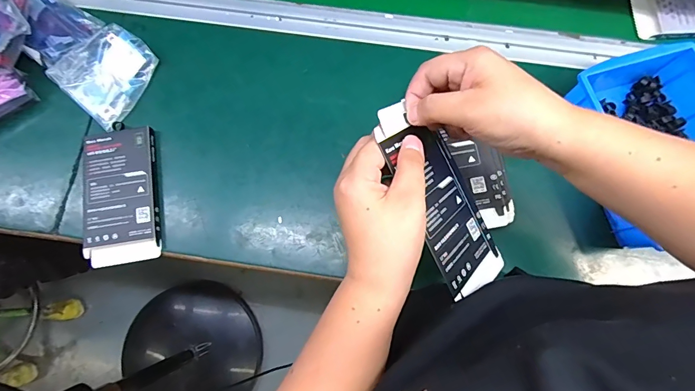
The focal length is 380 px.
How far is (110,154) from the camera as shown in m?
0.434

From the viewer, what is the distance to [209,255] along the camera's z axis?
1.388 ft

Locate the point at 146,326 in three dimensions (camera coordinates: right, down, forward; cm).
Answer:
(-60.8, 39.7, 116.2)

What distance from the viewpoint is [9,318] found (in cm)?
103.0

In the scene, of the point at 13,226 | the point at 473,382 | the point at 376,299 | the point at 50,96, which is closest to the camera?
the point at 473,382

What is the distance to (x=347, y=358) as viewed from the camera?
24.3cm

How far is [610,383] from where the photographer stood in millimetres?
151

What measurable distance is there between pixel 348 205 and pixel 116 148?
320mm

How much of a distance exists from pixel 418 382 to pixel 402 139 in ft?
0.555

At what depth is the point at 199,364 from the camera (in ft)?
3.477

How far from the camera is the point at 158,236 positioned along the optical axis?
0.424 metres

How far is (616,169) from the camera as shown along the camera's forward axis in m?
0.247

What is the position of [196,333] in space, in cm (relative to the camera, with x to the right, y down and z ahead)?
(-42.8, 39.0, 108.6)

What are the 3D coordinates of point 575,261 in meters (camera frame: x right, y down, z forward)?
(0.254, 0.074, 0.427)

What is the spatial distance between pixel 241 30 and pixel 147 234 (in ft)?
0.905

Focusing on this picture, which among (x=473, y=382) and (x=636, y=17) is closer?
(x=473, y=382)

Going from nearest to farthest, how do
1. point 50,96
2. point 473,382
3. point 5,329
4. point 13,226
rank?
point 473,382 → point 13,226 → point 50,96 → point 5,329

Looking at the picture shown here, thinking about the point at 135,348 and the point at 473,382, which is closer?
the point at 473,382

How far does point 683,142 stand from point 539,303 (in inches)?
5.46

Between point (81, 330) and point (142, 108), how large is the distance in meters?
0.933

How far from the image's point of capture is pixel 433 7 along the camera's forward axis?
1.625 ft

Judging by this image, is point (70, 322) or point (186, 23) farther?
point (70, 322)
